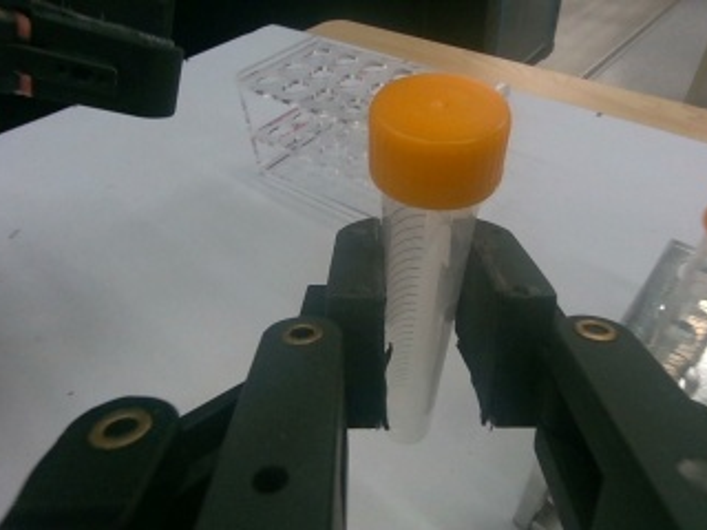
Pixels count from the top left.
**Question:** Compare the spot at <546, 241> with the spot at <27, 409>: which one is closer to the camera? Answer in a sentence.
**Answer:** The spot at <27, 409> is closer to the camera.

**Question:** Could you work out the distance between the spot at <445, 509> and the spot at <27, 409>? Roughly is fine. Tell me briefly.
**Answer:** About 0.20 meters.

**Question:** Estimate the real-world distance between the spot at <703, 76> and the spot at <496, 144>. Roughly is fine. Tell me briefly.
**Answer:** About 1.65 meters apart.

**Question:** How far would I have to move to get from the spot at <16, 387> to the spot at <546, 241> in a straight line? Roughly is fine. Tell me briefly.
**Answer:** Around 0.29 meters, point to point.

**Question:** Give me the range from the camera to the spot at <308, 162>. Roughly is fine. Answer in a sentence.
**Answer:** It's 0.32 meters away.

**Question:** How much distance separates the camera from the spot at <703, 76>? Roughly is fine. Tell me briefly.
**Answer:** Approximately 1.29 meters.

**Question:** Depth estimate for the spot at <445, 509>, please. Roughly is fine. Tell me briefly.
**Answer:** 0.18 meters.

